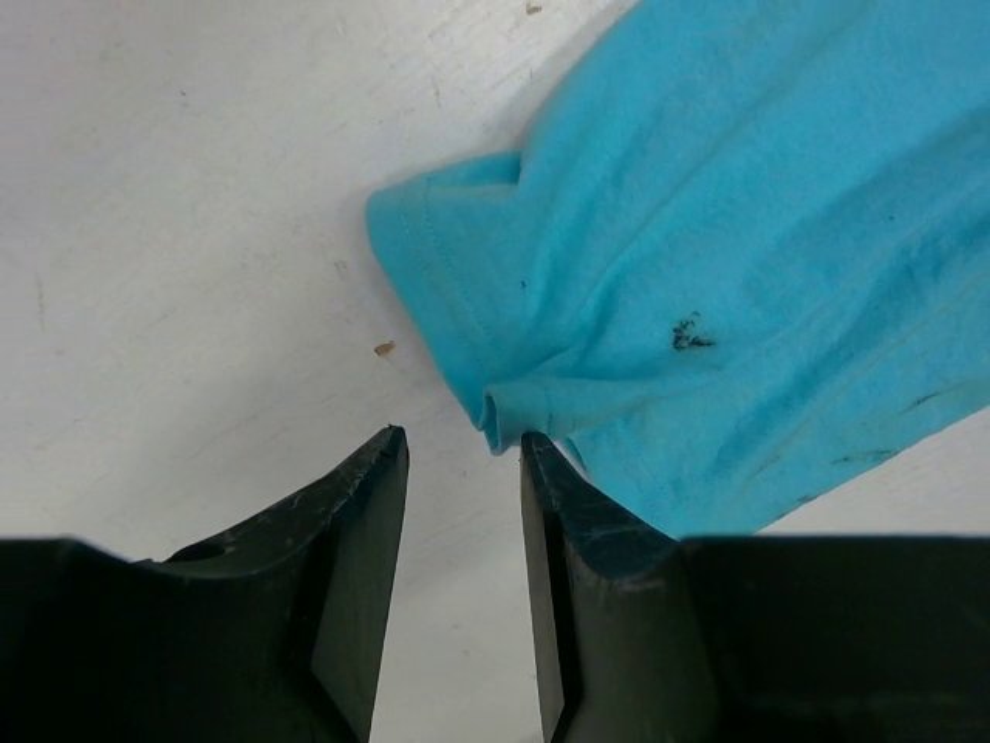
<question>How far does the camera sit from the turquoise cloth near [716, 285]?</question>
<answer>About 0.175 meters</answer>
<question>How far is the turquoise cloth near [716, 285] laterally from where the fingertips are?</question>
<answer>Right by 0.073 meters</answer>
